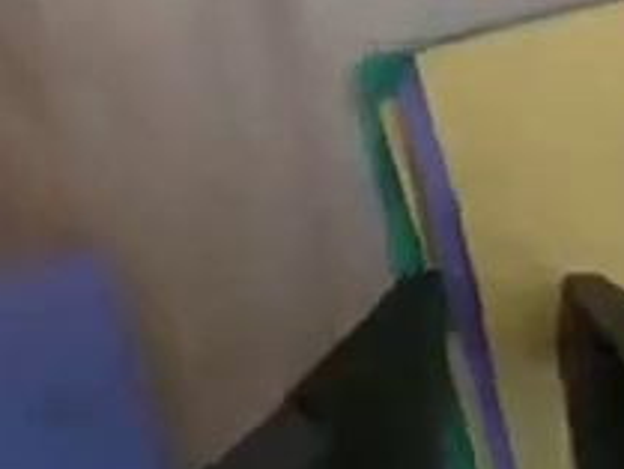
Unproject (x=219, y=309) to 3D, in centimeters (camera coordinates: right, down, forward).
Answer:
(-1.0, 0.8, 11.3)

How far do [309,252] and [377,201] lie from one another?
0.01m

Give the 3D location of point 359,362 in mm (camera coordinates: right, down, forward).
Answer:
(4, 11, 82)

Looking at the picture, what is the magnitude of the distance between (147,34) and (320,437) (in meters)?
0.06

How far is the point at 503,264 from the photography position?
0.382 ft

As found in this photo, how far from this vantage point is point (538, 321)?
0.12m

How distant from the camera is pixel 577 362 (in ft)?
0.31

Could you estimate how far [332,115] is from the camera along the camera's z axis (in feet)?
0.37

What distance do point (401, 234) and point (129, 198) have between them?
3.1 cm

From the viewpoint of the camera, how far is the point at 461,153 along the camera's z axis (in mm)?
115

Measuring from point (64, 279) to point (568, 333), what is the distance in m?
0.05

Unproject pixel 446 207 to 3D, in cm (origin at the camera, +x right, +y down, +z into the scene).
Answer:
(1.6, -0.3, 11.5)

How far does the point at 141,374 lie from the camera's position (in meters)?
0.11

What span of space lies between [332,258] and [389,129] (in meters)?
0.02

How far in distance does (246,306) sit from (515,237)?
0.03 m

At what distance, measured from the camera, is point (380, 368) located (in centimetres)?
8.1

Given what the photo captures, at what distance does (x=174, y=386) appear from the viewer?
113mm

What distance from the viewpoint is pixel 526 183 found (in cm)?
11.5
